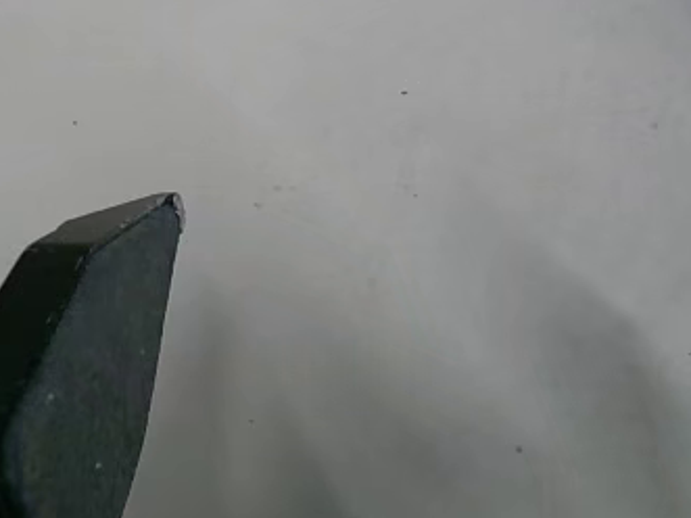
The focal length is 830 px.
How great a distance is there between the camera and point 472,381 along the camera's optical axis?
145 mm

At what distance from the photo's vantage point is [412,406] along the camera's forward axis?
0.469ft

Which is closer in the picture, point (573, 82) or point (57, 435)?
point (57, 435)

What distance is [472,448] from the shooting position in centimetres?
13.8

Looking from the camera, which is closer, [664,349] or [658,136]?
[664,349]

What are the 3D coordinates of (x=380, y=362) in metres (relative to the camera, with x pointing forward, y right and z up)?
(0.149, 0.007, -0.018)

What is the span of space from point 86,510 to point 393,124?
12.9cm

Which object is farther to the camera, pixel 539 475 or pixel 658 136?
pixel 658 136

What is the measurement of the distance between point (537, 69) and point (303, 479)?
0.11 meters

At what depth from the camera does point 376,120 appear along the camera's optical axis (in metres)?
0.19

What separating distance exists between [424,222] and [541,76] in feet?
0.18

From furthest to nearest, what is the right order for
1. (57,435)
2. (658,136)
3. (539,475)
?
(658,136)
(539,475)
(57,435)

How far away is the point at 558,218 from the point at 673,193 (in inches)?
1.02

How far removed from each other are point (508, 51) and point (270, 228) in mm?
79

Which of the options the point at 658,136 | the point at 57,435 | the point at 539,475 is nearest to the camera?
the point at 57,435

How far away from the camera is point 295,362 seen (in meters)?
0.15

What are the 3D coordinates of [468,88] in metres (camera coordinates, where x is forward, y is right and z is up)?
(0.194, 0.030, 0.041)

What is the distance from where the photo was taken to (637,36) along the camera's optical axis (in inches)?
7.95

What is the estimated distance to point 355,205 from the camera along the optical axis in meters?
0.17

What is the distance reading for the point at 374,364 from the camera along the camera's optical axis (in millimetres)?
149

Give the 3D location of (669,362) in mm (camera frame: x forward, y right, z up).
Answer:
(144, 57, -18)

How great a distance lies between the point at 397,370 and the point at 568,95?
0.08m

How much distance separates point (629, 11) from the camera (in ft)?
0.69
